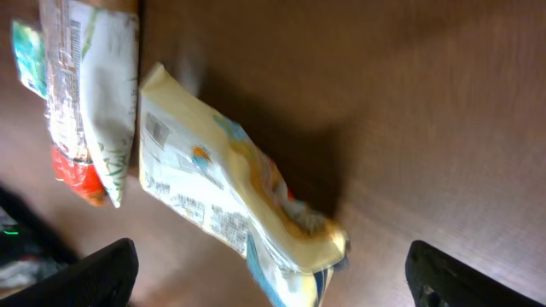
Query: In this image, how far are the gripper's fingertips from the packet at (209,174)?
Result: approximately 8.9 cm
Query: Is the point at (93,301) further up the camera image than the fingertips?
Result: no
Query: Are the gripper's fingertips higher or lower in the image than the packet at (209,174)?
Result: lower
